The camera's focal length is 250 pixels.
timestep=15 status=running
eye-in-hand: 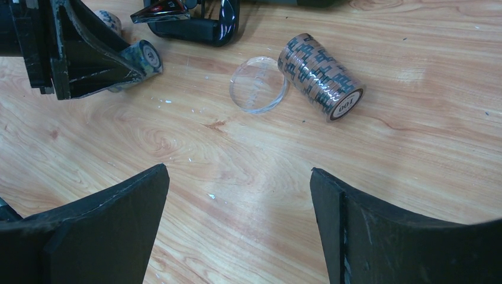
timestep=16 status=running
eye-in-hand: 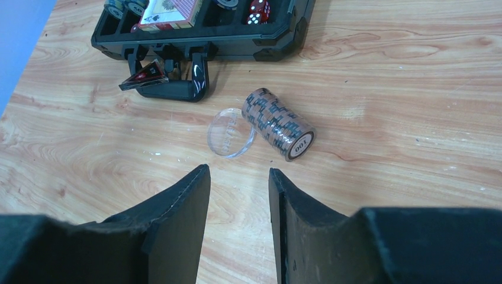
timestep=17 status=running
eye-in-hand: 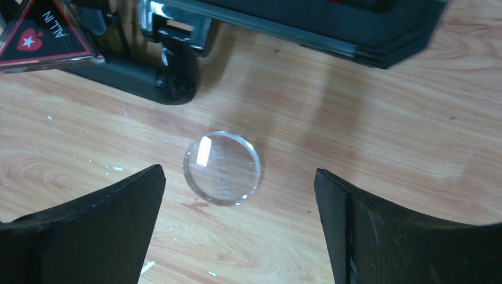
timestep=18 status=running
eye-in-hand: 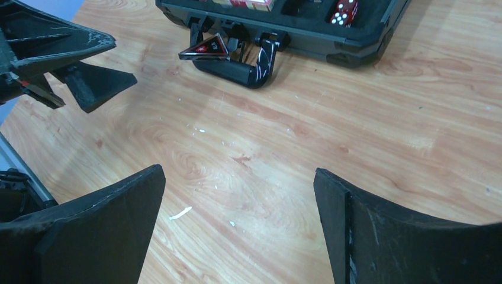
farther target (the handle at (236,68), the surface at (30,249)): the handle at (236,68)
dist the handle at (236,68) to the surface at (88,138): 293 millimeters
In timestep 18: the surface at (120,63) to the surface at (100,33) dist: 232 millimeters
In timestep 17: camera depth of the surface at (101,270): 86 millimeters
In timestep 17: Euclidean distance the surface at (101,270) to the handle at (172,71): 100 millimeters
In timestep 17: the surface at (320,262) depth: 203 millimeters
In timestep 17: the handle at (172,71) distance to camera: 141 millimeters
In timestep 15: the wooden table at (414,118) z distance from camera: 196 millimeters
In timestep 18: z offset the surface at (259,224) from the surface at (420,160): 40 millimeters
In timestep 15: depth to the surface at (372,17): 230 millimeters
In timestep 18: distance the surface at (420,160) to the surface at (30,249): 262 millimeters
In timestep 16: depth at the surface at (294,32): 252 millimeters
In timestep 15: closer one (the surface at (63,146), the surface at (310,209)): the surface at (310,209)
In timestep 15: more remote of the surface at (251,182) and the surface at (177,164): the surface at (177,164)
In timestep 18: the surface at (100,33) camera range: 246 millimeters
